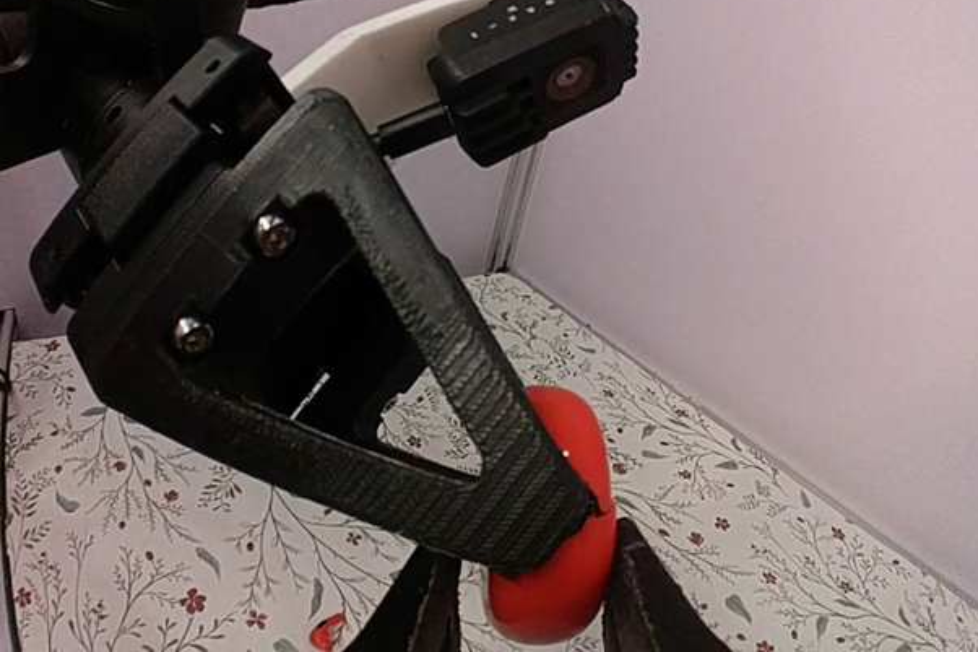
> I need to know whether the red earbud at (x=543, y=607) is less than 2 inches from the hand's fingertips. Return a boolean.
true
